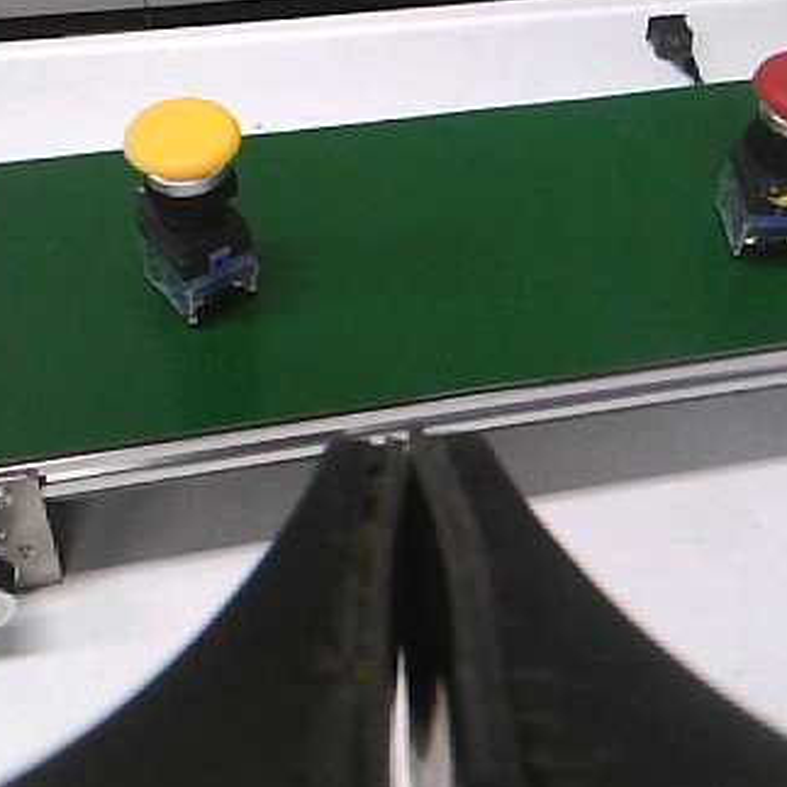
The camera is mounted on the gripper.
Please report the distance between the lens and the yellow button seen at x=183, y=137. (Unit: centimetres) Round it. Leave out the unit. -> 38
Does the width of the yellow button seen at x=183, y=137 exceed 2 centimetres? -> yes
